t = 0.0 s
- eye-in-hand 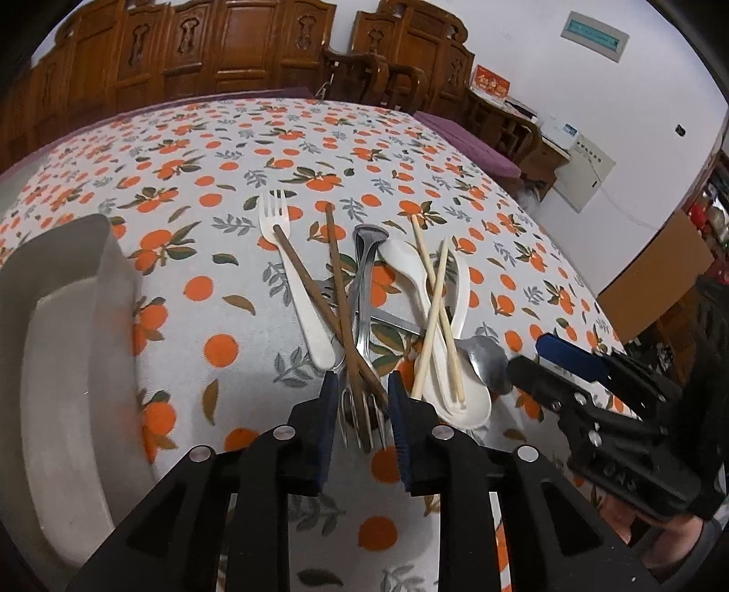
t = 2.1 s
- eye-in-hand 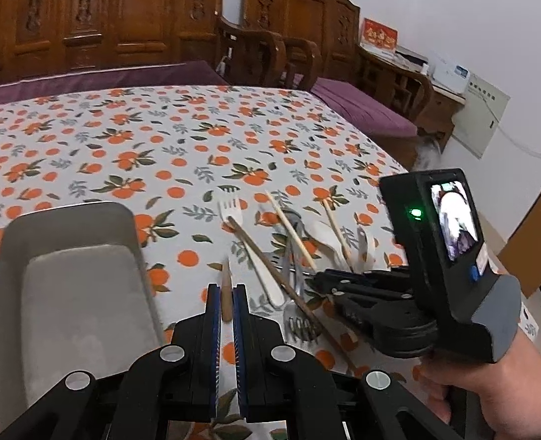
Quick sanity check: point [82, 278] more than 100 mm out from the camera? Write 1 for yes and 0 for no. 1
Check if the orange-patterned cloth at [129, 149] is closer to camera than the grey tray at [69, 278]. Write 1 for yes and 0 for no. 0
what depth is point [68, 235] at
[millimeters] about 242 mm
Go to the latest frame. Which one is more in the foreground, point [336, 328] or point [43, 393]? point [43, 393]
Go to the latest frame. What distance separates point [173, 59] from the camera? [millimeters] about 1120 mm
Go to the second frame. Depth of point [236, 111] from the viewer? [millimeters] about 585 mm
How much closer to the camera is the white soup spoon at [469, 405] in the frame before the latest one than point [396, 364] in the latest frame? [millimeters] 99 mm
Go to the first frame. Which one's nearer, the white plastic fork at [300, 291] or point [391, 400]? point [391, 400]
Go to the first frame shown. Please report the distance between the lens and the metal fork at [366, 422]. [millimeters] about 146 mm
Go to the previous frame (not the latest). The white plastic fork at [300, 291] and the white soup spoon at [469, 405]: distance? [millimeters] about 131 mm
